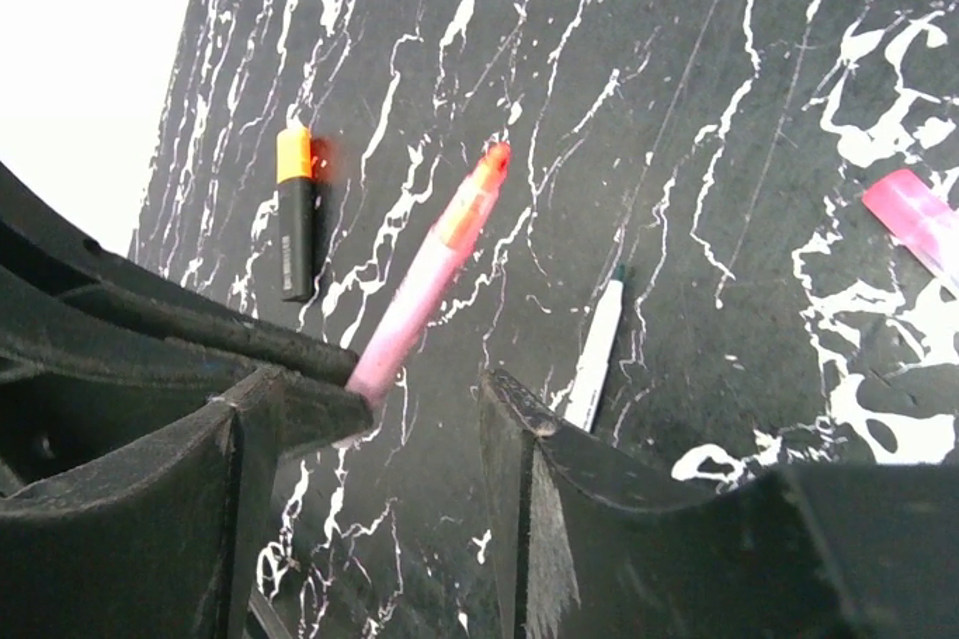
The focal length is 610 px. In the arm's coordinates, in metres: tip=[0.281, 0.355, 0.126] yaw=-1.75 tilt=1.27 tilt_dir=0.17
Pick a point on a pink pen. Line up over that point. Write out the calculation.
Pink pen: pixel (935, 232)
Going straight down, the gripper lands at: (599, 401)
Error right in the image ≈ 0.099 m
Error up in the image ≈ 0.034 m
Image right, in the arm's axes = (cos(yaw), sin(yaw)) = (cos(-1.75), sin(-1.75)) = (-0.178, -0.984)
Image up, in the arm's axes = (-sin(yaw), cos(yaw)) = (0.984, -0.178)
Move = error right · image right + error up · image up = 0.099 · (-0.178, -0.984) + 0.034 · (0.984, -0.178) = (0.016, -0.103) m
New position = tip + move = (0.281, 0.355) + (0.016, -0.103) = (0.297, 0.252) m
Distance to move = √(0.016² + (-0.103)²) = 0.104 m
Already lined up (within 0.02 m)? 0.104 ≥ 0.02, so no
